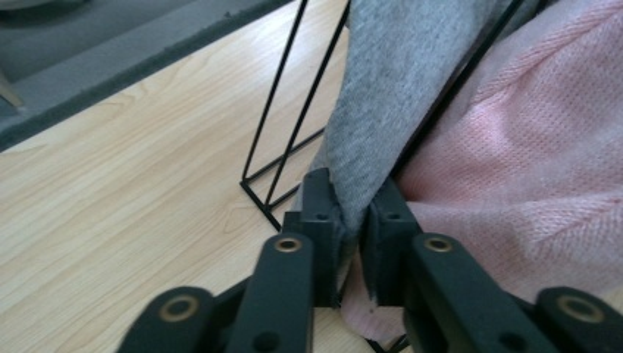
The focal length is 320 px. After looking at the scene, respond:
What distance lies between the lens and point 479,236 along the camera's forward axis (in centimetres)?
9.2

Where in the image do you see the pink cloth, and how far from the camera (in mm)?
[528,162], 99 mm

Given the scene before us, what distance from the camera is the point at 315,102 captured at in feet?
0.98

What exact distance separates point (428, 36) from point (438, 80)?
0.01m

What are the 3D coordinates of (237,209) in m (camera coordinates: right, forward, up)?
(-0.057, 0.243, -0.025)

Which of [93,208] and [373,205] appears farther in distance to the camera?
[93,208]

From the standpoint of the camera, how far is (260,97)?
0.30 m

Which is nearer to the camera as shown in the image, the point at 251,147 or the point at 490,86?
the point at 490,86

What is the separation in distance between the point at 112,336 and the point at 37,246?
0.303 feet

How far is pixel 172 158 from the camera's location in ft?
0.87

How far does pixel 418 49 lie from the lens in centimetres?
8.4

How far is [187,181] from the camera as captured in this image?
255 mm

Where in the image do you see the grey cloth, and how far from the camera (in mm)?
[404,80], 85 mm

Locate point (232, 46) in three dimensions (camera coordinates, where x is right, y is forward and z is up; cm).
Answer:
(-8.4, 33.8, 13.9)

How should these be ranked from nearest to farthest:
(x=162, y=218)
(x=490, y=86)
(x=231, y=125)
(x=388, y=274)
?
(x=388, y=274) < (x=490, y=86) < (x=162, y=218) < (x=231, y=125)

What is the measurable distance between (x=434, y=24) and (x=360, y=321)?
16.0cm

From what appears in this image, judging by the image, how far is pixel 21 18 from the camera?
1.28 meters

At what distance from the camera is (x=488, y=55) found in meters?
0.11

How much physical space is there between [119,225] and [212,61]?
18.4 centimetres
